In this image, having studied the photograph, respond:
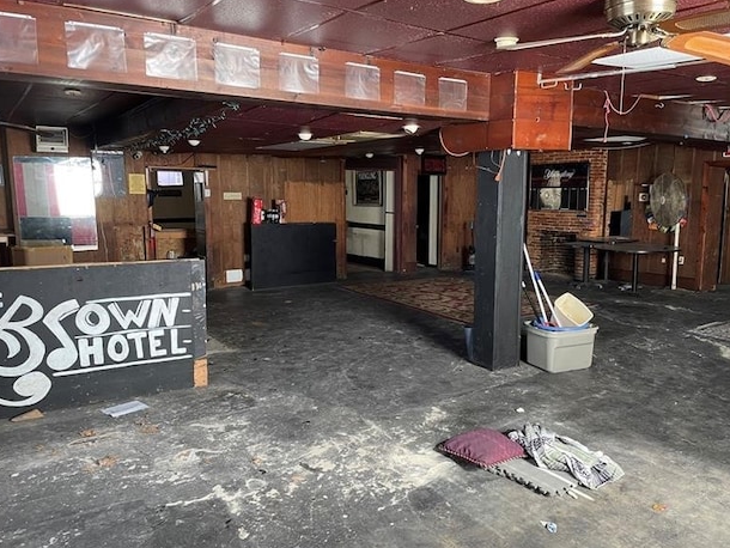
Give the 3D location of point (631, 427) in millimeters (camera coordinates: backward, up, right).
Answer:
(-3818, -1045, 1808)

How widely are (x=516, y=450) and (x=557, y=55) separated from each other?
102 inches

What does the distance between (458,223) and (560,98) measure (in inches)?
258

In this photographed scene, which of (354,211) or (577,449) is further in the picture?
(354,211)

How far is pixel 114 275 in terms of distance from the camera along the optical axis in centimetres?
425

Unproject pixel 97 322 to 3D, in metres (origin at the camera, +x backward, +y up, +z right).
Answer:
(-4.18, -0.37, -2.02)

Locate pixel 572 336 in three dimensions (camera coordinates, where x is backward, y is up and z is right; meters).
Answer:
(-4.89, -0.55, 1.81)

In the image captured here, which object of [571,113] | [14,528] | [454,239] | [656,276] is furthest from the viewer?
[454,239]

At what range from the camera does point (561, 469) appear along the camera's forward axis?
3172 millimetres

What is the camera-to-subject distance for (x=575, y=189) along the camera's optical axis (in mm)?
10099

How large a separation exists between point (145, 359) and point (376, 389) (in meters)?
1.84

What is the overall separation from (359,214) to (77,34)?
924 cm

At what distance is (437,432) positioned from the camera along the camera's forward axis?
12.3ft

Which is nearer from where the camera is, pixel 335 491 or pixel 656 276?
pixel 335 491

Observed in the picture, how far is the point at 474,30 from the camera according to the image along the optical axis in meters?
3.19

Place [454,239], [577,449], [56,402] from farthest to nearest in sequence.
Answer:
[454,239] > [56,402] > [577,449]

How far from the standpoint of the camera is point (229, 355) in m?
5.43

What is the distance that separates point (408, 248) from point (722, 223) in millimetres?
5231

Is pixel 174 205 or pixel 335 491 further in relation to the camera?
pixel 174 205

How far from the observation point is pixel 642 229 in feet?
31.7

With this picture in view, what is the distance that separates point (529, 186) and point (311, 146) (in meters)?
4.92

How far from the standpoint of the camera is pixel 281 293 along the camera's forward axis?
8680mm

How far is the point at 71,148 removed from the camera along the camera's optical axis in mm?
7302
